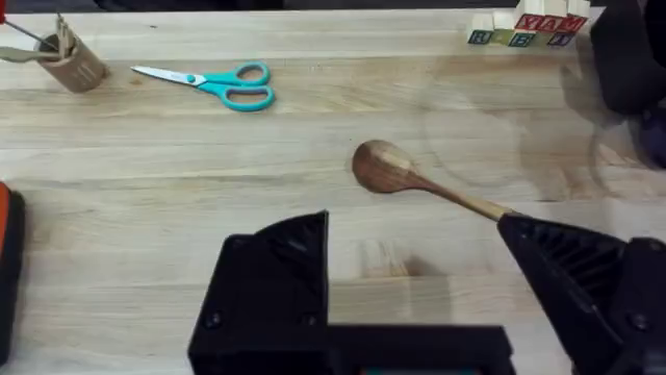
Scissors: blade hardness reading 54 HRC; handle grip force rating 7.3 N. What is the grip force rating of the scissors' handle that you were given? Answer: The handle's grip force rating is 7.3 N.
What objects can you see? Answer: Scissors, wooden spoon, letter blocks, small utensil cup
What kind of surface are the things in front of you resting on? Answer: They are resting on a light wooden tabletop.
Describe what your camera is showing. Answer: My black gripper is over a pale wood table with a wooden spoon, teal-handled scissors, a small cup holding utensils and some letter blocks near the far edge.
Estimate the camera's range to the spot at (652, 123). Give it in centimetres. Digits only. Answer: 49.7
